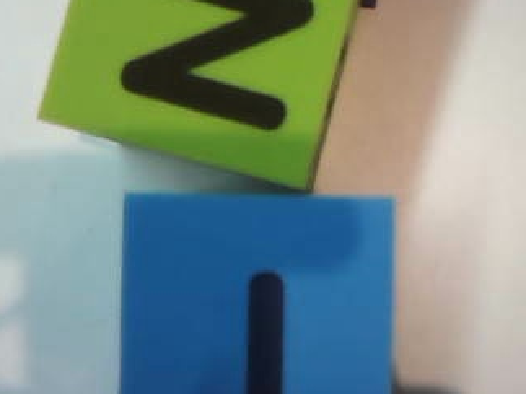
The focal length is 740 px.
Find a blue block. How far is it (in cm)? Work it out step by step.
Position in the image: (256, 321)
Endpoints: (122, 335), (389, 339)
Span in the image = √((389 - 122)² + (339 - 335)²) = 267 px
Real span ≈ 4.8 cm
Distance from the camera = focal length × real span / span in the image = 740 × 4.8 / 267 = 13.3 cm
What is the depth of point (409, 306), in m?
0.186
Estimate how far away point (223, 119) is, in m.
0.136
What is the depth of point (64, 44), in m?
0.135
